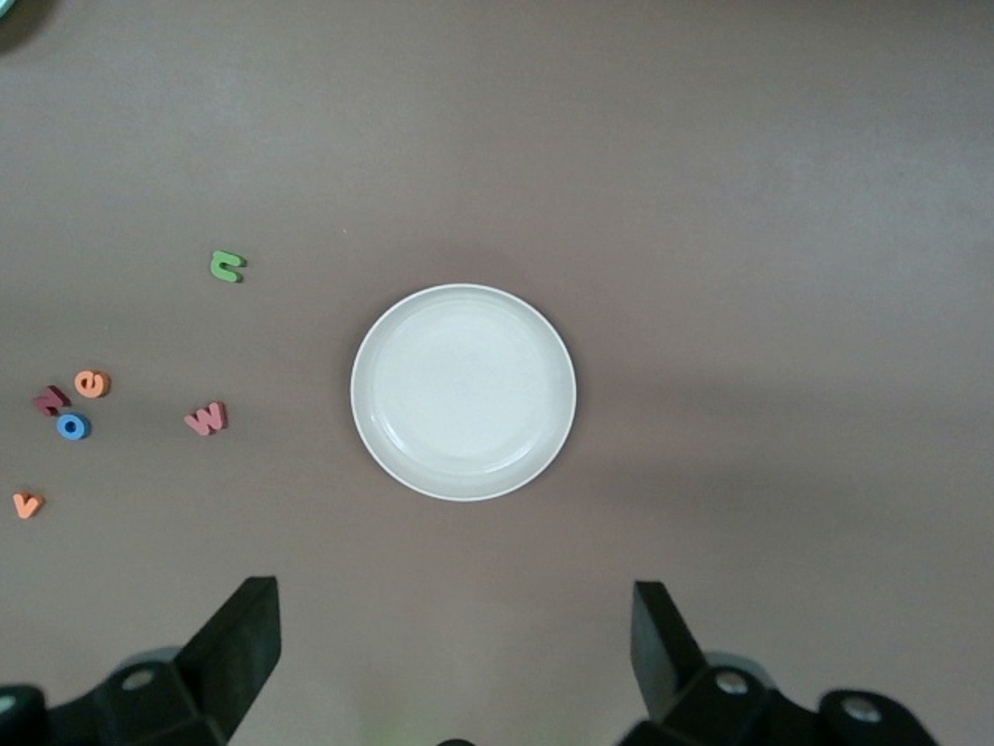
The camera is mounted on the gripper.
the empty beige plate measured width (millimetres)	200
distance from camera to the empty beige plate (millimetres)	546
